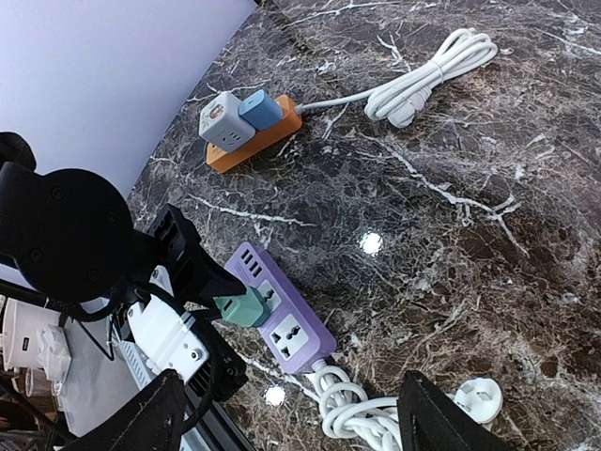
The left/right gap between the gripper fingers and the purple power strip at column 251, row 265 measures 4.5 centimetres left.
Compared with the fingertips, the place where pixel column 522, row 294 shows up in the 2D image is higher.
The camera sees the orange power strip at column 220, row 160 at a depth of 47.0 centimetres.
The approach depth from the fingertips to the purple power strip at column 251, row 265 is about 23.4 centimetres.
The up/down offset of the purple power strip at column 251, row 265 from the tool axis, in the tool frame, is 10.1 centimetres down.
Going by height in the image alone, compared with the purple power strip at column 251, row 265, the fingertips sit lower.
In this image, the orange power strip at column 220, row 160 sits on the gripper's left.
